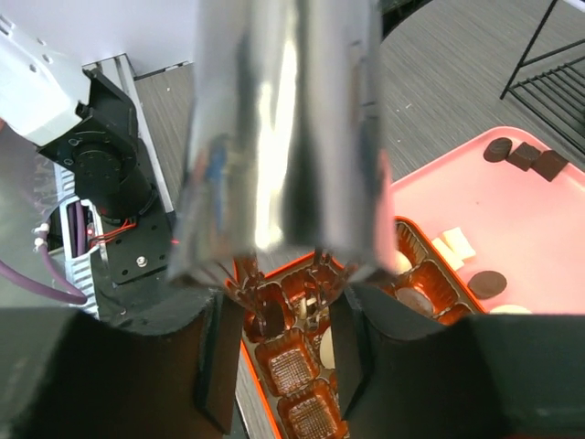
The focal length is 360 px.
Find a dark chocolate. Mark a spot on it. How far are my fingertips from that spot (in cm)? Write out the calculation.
Where the fingertips would meet: at (287, 262), depth ~ 14.9 cm
Dark chocolate: at (549, 165), depth ~ 39.2 cm
Forward = object depth - fingertip depth = 39.2 - 14.9 = 24.3 cm
Right of the fingertips ~ 28.6 cm
Down from the fingertips ~ -7.8 cm
Total distance = sqrt(forward**2 + right**2 + down**2) = sqrt(24.3**2 + 28.6**2 + (-7.8)**2) = 38.3 cm
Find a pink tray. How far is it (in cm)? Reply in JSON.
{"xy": [521, 219], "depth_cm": 37.7}
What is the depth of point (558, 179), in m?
0.399
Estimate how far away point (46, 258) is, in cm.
38.4
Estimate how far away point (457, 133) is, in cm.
45.0
